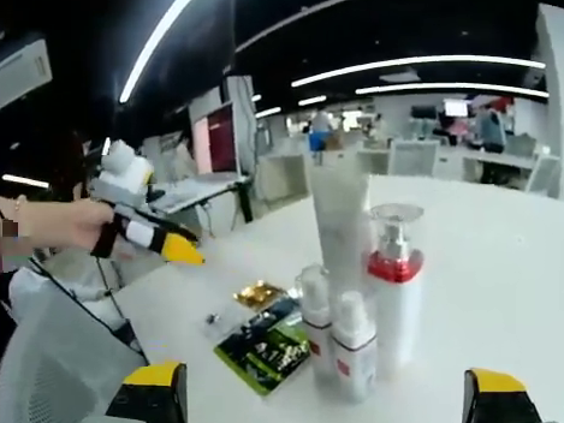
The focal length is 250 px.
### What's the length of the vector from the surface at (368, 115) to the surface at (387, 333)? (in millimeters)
5368 mm.

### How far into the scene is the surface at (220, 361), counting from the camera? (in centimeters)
26.4 cm.

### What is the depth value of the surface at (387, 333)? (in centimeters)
17.6 cm.

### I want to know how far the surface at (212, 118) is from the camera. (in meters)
0.817 m.

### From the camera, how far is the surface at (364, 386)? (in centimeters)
16.9 cm.

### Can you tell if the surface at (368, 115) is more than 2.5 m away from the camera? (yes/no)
Yes.

